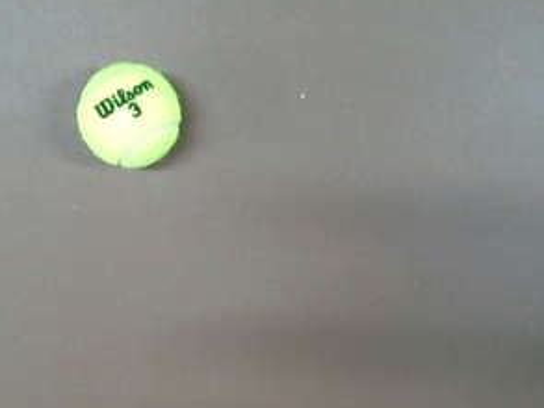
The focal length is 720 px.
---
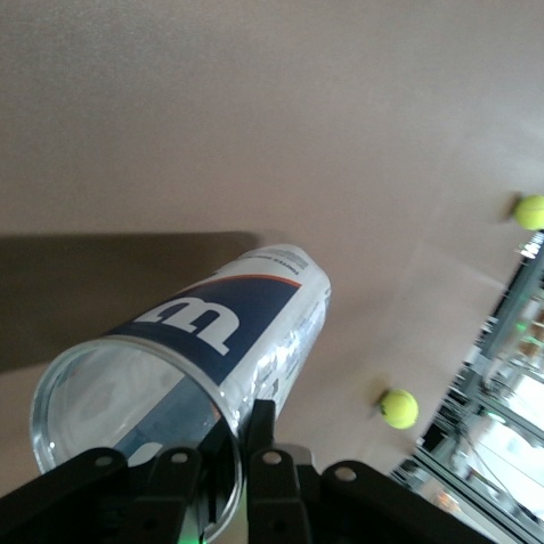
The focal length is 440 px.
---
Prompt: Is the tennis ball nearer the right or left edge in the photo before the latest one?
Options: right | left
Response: left

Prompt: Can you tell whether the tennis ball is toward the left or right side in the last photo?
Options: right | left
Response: right

